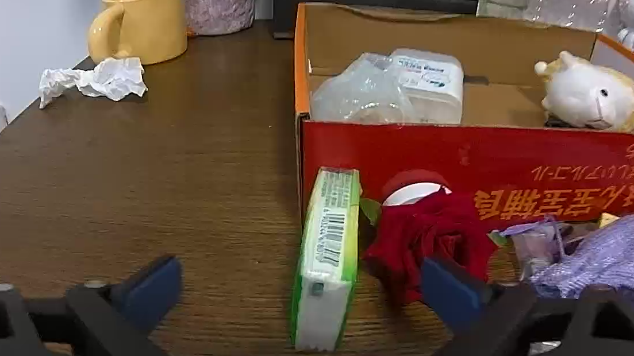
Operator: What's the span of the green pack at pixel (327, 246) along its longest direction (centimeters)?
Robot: Around 7.7 centimeters.
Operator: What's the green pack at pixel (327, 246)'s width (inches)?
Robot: Around 0.8 inches.
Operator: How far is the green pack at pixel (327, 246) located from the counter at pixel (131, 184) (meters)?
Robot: Around 0.165 meters.
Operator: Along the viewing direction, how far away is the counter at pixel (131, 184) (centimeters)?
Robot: Around 26.0 centimeters.
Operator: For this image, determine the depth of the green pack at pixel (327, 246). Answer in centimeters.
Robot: Around 14.6 centimeters.
